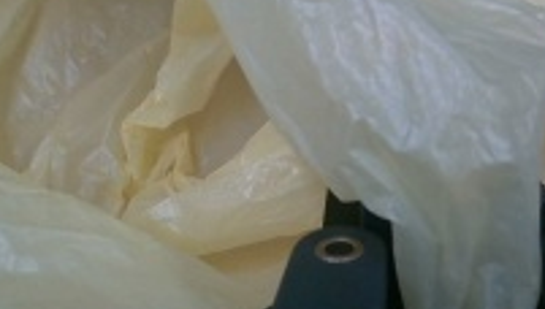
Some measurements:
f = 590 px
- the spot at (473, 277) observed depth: 2.9 in
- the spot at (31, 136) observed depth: 8.0 in
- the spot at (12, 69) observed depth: 8.2 in
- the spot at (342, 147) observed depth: 3.3 in
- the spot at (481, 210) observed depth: 2.9 in
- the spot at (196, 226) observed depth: 6.9 in
